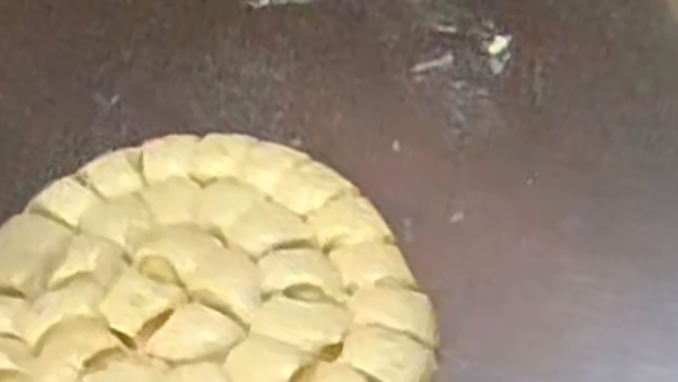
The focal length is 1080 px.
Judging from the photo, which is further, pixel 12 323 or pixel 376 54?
pixel 376 54

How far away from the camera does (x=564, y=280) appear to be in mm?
744

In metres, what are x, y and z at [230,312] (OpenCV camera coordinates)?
(-0.071, 0.080, 0.717)

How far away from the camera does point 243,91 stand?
913mm

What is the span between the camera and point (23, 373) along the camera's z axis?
694 millimetres

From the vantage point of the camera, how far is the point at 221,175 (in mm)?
821

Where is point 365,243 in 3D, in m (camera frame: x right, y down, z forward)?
(0.019, 0.037, 0.757)

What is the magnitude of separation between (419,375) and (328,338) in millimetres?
64

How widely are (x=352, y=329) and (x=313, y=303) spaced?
35 millimetres

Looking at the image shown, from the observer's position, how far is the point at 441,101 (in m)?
0.927

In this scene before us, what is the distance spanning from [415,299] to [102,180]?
26.3 centimetres

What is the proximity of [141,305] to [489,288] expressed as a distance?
237 millimetres

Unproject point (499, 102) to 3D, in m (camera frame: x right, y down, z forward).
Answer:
(0.140, -0.077, 0.933)

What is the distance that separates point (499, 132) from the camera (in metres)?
0.901

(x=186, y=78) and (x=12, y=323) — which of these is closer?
(x=12, y=323)

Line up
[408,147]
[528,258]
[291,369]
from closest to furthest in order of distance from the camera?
[291,369] < [528,258] < [408,147]

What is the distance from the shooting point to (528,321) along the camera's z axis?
2.359 ft

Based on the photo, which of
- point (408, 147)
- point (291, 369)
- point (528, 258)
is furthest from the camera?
point (408, 147)

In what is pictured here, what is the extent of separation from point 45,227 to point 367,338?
0.855ft

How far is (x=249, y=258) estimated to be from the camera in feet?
2.450

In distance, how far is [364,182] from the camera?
842 mm

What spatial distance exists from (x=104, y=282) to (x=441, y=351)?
232 mm
